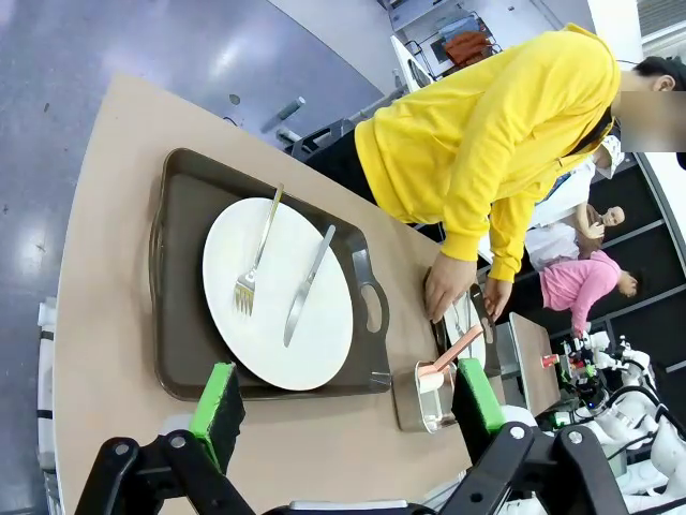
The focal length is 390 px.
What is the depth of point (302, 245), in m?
0.559
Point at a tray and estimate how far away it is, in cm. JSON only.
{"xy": [198, 187], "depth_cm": 45.7}
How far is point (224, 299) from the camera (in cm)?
41.9
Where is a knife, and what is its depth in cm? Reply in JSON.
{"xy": [296, 308], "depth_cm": 50.4}
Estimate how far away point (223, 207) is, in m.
0.478
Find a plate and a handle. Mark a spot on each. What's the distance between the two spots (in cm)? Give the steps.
Plate: pixel (315, 354), depth ≈ 50.0 cm
Handle: pixel (475, 332), depth ≈ 64.2 cm
Difference across the image ≈ 26.5 cm
Depth difference = 64.2 - 50.0 = 14.2 cm
Total distance = √(difference across the image² + depth difference²) = √(26.5² + 14.2²) = 30.1 cm
